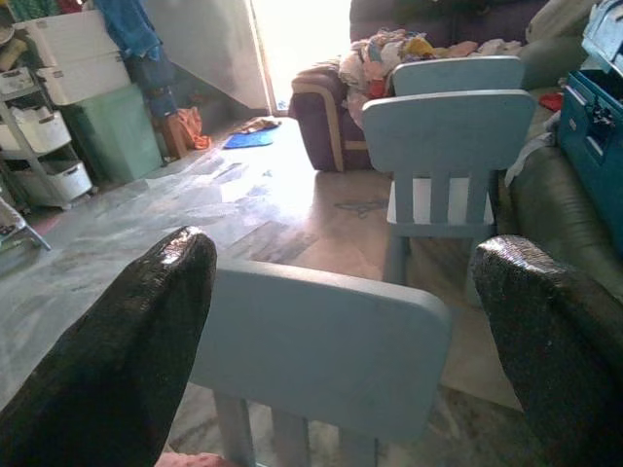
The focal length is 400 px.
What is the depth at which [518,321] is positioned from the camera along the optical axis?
3.19 inches

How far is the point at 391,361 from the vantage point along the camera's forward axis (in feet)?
1.327

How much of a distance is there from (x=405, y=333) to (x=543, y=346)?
32.9cm

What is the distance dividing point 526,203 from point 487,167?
0.143 metres

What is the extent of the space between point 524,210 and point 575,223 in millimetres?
218

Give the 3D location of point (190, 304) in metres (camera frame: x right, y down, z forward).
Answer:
(-0.025, 0.016, 0.082)

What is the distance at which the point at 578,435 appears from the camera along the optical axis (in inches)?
2.59

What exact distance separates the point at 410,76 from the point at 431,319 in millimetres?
1040

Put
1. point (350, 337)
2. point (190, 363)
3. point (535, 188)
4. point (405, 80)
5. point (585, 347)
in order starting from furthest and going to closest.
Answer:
point (405, 80), point (535, 188), point (350, 337), point (190, 363), point (585, 347)

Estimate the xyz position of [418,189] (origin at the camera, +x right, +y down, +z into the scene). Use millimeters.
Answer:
(305, -107, 1132)

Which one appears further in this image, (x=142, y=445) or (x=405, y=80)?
(x=405, y=80)

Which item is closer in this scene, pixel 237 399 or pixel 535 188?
pixel 237 399

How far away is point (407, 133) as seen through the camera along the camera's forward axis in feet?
3.096

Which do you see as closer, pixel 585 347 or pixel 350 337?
pixel 585 347

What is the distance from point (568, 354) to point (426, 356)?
1.131 ft

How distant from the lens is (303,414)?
485 mm

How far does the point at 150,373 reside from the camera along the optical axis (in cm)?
6.5

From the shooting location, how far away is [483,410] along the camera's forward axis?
0.934 metres

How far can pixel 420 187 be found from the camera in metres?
1.137

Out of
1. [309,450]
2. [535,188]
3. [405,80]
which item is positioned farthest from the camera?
[405,80]

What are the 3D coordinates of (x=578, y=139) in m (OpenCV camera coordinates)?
(0.586, -0.191, 0.863)

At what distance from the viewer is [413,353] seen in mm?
392

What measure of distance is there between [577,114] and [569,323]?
101.5 cm
